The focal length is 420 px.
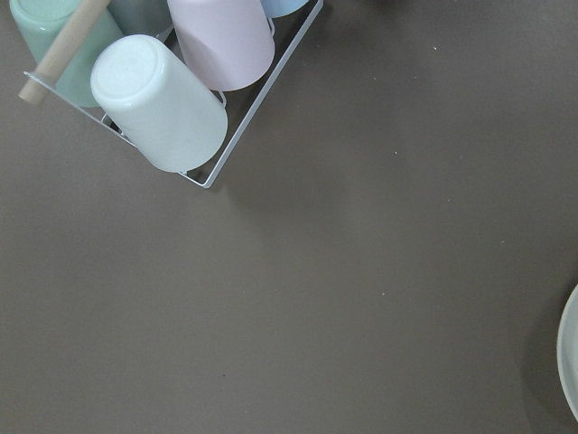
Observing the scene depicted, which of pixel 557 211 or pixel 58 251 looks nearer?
pixel 557 211

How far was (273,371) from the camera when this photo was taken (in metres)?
0.392

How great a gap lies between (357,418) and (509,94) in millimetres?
332

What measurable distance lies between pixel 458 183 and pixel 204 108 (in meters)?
0.241

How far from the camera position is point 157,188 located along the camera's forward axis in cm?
42.9

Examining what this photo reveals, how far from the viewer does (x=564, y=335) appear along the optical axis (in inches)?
13.66

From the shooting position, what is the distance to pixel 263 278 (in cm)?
40.4

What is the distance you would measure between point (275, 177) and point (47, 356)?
29.1cm

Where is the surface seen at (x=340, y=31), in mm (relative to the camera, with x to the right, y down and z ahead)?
(52, -191, 426)

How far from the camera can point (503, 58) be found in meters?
0.402

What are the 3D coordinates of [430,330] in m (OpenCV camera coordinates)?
(0.127, 0.100, 0.380)

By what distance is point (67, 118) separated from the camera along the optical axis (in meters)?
0.451

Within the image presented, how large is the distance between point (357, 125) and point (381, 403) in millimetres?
260

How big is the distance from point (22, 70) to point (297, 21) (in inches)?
12.21

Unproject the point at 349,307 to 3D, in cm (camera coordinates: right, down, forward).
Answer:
(5.5, 8.2, 39.1)

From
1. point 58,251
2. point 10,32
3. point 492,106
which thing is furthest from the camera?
point 10,32

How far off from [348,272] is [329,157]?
0.113 metres

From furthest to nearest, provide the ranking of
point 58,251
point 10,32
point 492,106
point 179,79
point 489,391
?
point 10,32, point 58,251, point 492,106, point 489,391, point 179,79

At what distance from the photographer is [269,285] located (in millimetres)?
403

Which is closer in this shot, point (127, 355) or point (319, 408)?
point (319, 408)

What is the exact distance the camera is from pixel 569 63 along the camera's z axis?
394mm

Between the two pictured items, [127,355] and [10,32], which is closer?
[127,355]

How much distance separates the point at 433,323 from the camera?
38.0 centimetres
